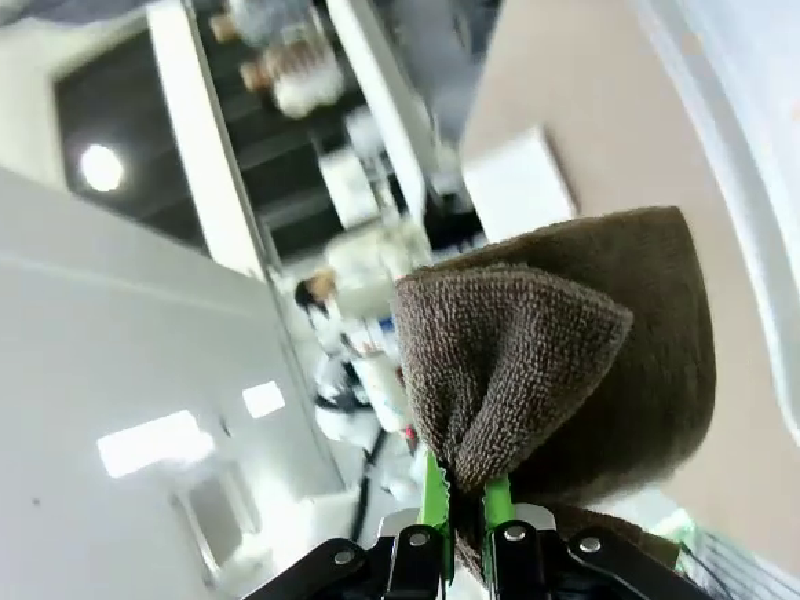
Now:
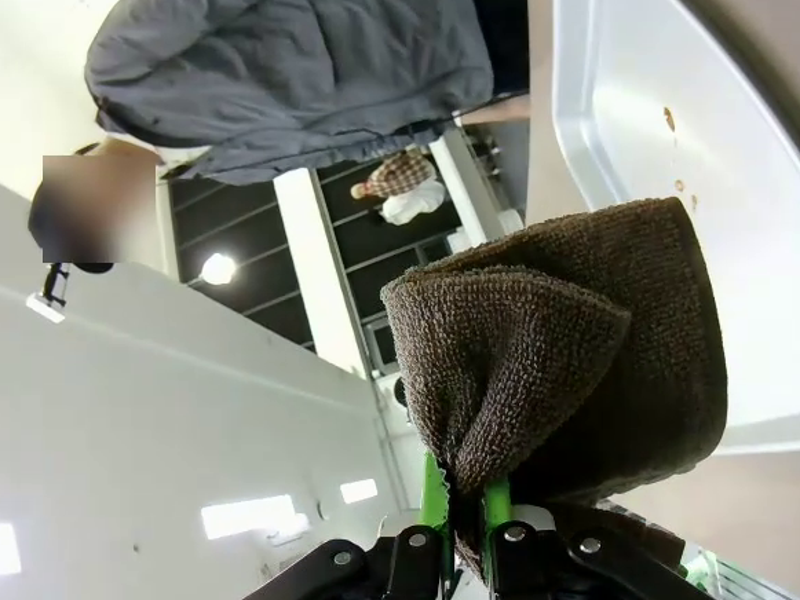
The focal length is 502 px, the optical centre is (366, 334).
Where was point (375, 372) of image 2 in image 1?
[274, 275]
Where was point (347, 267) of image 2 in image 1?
[241, 165]
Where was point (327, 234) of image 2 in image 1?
[219, 131]
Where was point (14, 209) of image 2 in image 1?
out of view
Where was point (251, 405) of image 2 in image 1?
[143, 320]
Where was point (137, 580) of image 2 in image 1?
[40, 538]
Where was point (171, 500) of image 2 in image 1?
[65, 440]
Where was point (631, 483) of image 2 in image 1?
on the gripper
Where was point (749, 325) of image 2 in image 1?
out of view
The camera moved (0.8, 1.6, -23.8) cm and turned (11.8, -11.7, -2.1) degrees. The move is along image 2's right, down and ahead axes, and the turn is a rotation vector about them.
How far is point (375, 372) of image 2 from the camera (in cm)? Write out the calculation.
In image 1: (274, 275)
Lens distortion: small
With the camera's turn undone = (274, 275) rotated by (-11.8, 11.7, 2.1) degrees = (378, 378)
Parallax in y = 378 - 372 = 6 px, too small to triangulate
Depth by eye ≈ 617.2 cm
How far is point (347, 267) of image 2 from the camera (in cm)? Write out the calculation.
In image 1: (241, 165)
Lens distortion: too large to triangulate
Depth by eye ≈ 639.5 cm
